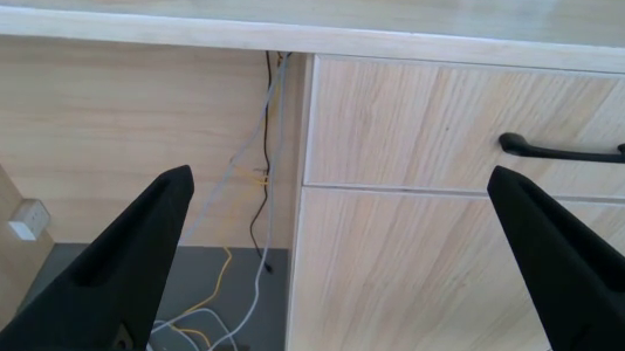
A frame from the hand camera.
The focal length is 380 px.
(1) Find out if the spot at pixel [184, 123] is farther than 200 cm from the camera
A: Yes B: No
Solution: B: No
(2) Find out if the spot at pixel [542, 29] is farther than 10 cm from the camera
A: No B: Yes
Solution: B: Yes
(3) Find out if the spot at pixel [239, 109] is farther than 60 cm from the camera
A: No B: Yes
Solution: B: Yes
